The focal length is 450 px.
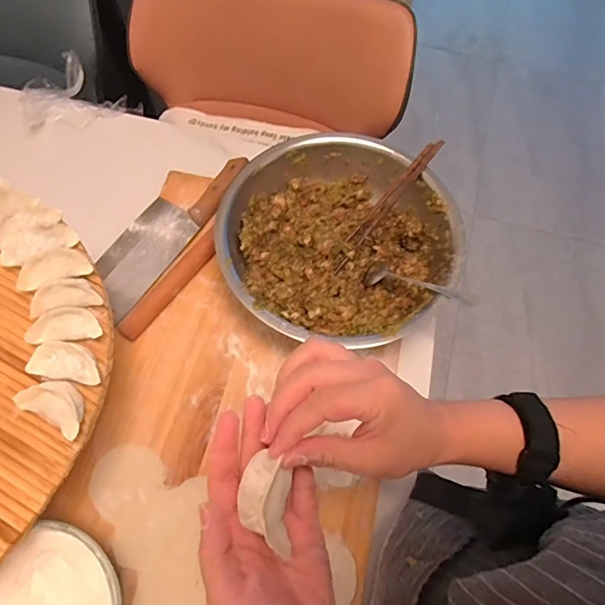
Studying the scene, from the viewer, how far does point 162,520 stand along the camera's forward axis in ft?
1.613

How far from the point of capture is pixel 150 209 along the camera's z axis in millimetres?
642

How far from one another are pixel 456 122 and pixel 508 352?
853mm

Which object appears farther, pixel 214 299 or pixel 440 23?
pixel 440 23

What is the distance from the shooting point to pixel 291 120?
81.4 cm

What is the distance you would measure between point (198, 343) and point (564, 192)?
58.32 inches

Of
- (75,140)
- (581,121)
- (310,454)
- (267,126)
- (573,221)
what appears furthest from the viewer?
(581,121)

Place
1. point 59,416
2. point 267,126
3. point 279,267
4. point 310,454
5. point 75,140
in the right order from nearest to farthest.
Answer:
point 310,454, point 59,416, point 279,267, point 75,140, point 267,126

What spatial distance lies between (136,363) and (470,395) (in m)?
1.026

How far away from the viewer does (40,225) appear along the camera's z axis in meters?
0.459

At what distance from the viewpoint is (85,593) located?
0.444m

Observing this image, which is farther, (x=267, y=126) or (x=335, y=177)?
(x=267, y=126)

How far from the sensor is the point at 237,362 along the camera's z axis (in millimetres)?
559

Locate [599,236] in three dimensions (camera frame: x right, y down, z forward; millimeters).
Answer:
(989, -222, 1517)

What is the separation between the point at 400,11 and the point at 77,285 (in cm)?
57.9

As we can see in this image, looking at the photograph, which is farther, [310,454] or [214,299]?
[214,299]

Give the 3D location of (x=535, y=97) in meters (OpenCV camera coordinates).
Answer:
(0.925, -0.814, 1.803)

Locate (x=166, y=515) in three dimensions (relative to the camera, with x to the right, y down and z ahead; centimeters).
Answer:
(-14.8, 23.1, 49.4)

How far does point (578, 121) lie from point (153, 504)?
189.8cm

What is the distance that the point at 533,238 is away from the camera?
1.507 meters

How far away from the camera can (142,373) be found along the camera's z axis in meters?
0.548

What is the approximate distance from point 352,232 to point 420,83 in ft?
4.337

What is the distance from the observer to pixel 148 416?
0.532 metres
